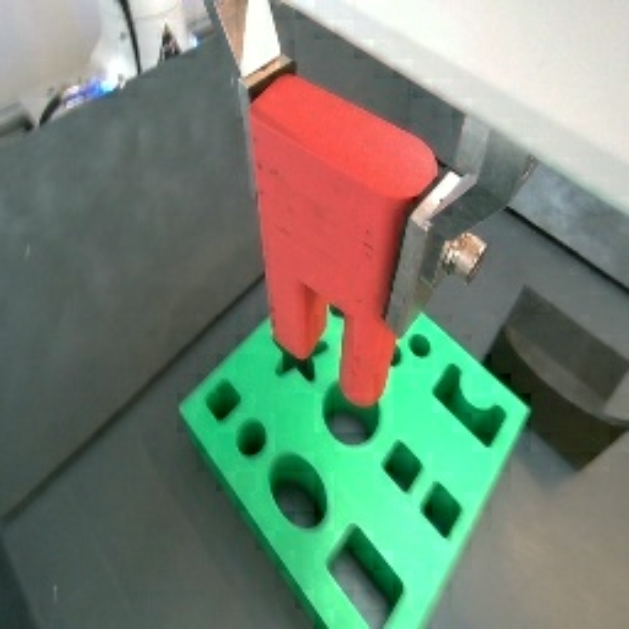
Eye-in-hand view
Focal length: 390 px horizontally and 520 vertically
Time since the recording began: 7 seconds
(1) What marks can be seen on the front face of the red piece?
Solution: The red piece has small dark specks scattered on its front face.
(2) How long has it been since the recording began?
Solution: It has been 7 seconds since the recording began.
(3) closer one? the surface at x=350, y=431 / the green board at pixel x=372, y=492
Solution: The green board at pixel x=372, y=492
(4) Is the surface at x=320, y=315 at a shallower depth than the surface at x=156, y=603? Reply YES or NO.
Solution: YES
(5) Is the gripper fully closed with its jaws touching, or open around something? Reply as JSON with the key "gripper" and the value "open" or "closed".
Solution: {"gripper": "open"}
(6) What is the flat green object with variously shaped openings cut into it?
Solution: A shape-sorting or peg board
